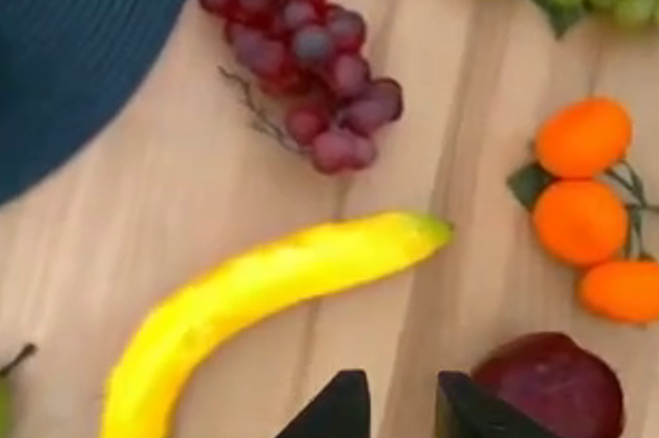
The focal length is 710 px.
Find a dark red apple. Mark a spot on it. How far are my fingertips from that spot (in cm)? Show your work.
Where the fingertips would meet: pixel (402, 400), depth: about 11.0 cm
Dark red apple: pixel (540, 371), depth: about 30.5 cm
Forward = object depth - fingertip depth = 30.5 - 11.0 = 19.5 cm
Right of the fingertips: about 7.8 cm
Down from the fingertips: about 2.2 cm
Distance = sqrt(forward^2 + right^2 + down^2) = sqrt(19.5^2 + 7.8^2 + 2.2^2) = 21.1 cm
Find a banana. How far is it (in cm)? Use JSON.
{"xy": [334, 256], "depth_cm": 31.1}
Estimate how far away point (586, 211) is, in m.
0.328
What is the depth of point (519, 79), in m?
0.364
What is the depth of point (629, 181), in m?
0.371
